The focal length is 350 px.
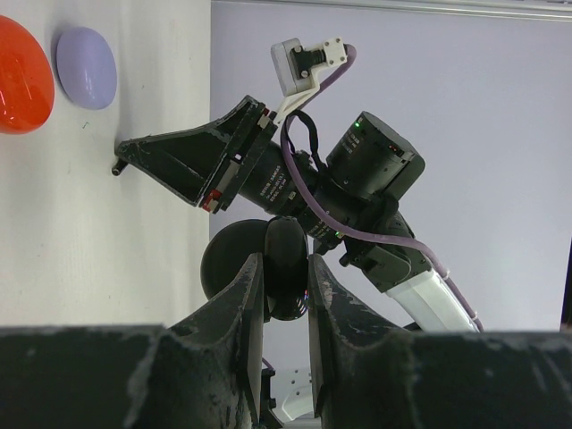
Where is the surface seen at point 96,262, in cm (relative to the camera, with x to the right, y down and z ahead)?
(-14.6, 3.6, 25.9)

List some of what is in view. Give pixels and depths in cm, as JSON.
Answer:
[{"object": "red case", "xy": [18, 75], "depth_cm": 14.8}, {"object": "black round case", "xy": [228, 263], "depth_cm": 16.5}]

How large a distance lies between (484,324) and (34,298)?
3.154ft

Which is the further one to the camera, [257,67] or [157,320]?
[257,67]

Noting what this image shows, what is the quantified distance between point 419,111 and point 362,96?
0.138m

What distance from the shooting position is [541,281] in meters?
0.860

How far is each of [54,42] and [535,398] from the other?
0.865 feet

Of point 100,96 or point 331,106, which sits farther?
point 331,106

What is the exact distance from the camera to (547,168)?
32.98 inches

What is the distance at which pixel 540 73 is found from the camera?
2.659 ft

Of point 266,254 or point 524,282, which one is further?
point 524,282

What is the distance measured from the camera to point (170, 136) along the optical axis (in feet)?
0.924

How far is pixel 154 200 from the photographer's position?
0.387m

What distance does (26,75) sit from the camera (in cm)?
15.2

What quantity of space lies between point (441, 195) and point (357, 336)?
2.752 feet

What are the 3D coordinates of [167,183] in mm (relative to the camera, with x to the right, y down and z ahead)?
(-103, -25, 290)

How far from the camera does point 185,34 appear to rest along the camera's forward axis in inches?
20.04

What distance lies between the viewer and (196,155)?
11.19 inches
